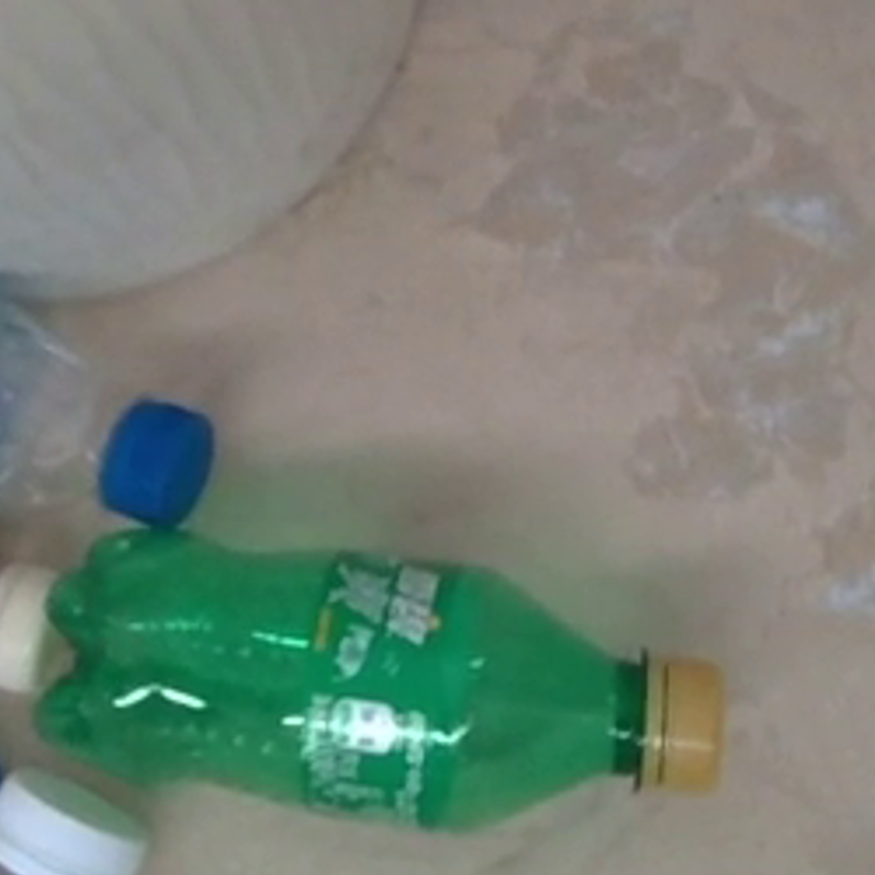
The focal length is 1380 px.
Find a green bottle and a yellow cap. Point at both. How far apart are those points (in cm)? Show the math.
Green bottle: pixel (365, 684), depth: about 30.6 cm
Yellow cap: pixel (684, 743), depth: about 30.6 cm
Gap across the image: about 7.2 cm
Depth gap = 30.6 - 30.6 = 0.0 cm
Straight-line distance = sqrt(gap across the image^2 + depth gap^2) = sqrt(7.2^2 + 0.0^2) = 7.2 cm
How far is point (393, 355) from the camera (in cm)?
39.4
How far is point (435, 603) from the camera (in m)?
0.317
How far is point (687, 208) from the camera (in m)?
0.393
